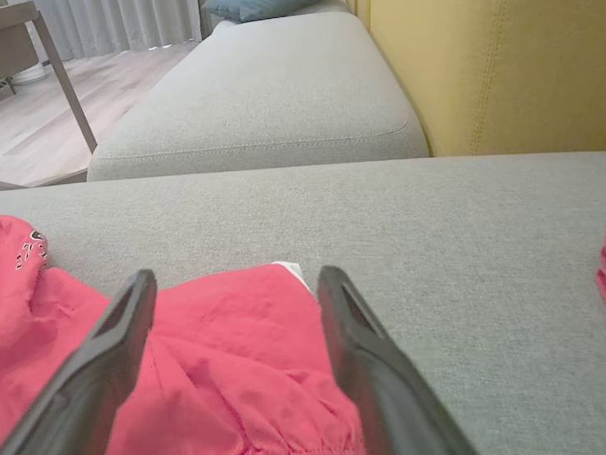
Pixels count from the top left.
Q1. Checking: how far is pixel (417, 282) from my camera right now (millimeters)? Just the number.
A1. 268

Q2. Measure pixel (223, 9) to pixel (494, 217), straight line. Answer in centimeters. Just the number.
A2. 163.5

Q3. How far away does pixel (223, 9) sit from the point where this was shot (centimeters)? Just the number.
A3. 163.1

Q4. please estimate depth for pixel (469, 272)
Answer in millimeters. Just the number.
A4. 275

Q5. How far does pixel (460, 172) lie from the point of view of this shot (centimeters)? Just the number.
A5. 40.6

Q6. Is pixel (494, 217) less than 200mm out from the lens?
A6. No.

